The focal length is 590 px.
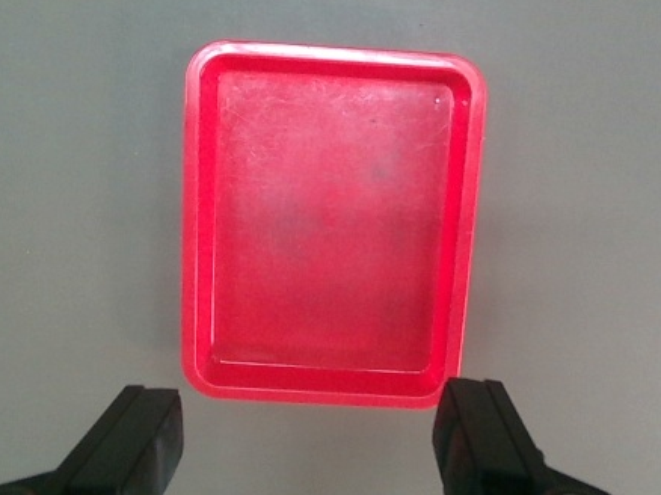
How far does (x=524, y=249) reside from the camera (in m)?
0.56

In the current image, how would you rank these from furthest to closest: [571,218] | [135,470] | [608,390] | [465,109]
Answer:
[608,390] > [571,218] > [465,109] > [135,470]

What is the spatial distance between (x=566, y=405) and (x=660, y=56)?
35.2cm

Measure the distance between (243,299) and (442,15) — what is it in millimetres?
328

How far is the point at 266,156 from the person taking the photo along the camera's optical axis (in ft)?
1.80

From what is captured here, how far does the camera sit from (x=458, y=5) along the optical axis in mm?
511

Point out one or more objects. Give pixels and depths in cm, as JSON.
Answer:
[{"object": "red tray", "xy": [195, 224], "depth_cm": 53.8}]

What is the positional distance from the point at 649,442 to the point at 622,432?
0.03 meters

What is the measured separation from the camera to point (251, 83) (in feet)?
1.75

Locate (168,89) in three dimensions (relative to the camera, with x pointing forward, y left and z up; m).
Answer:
(0.537, 0.150, 0.146)

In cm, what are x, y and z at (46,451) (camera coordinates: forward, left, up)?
(62.6, 29.4, -21.1)

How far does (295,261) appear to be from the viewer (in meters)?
0.57

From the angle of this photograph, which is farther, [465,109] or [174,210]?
[174,210]

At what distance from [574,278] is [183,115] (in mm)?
407

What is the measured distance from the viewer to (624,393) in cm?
59.2

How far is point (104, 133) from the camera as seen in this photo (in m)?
0.55

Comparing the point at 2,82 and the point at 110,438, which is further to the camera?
the point at 2,82

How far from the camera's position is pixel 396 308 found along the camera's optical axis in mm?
579
